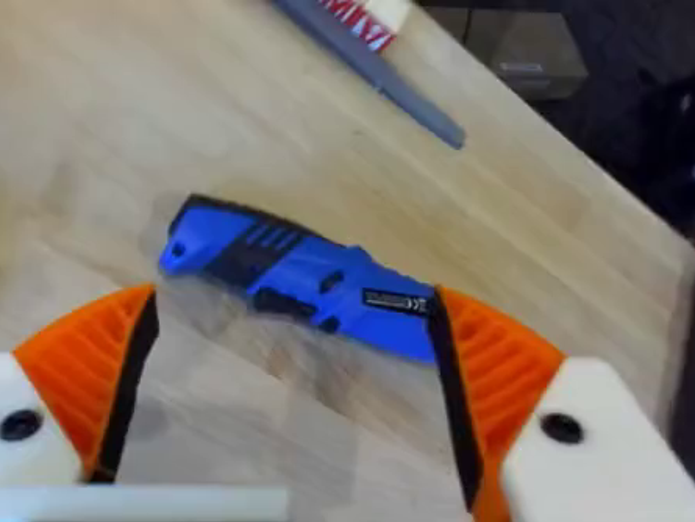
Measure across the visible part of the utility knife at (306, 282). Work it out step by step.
Actual size ≈ 4.6 cm
Edge pixels: (293, 317), (323, 238)
Size in pixels = sqrt((323 - 293)^2 + (317 - 238)^2) = 85 px
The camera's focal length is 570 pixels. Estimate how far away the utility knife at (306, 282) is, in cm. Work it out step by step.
Distance = focal length * actual size / size in pixels = 570 * 4.6 / 85 = 30.8 cm
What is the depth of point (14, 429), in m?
0.118
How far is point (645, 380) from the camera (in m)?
0.465
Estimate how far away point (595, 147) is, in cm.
211.7
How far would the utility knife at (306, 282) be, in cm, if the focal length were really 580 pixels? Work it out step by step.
Distance = focal length * actual size / size in pixels = 580 * 4.6 / 85 = 31.4 cm
